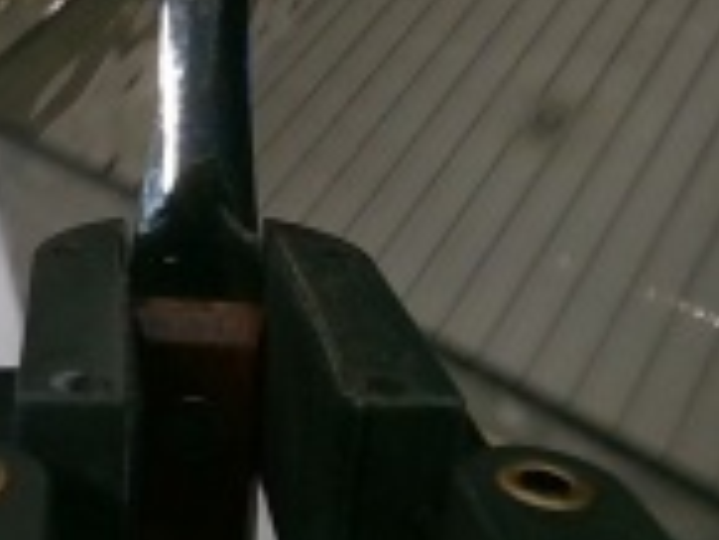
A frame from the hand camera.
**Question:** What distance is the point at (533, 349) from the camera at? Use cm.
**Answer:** Depth: 25.5 centimeters.

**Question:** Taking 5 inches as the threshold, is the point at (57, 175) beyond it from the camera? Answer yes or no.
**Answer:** Yes.

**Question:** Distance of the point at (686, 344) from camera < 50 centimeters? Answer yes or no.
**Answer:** Yes.

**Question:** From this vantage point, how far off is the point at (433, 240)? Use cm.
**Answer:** That's 27.2 centimeters.

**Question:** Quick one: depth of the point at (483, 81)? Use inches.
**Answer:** The point at (483, 81) sits about 12.0 inches away.

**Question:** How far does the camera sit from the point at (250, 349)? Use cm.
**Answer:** Approximately 9.4 centimeters.

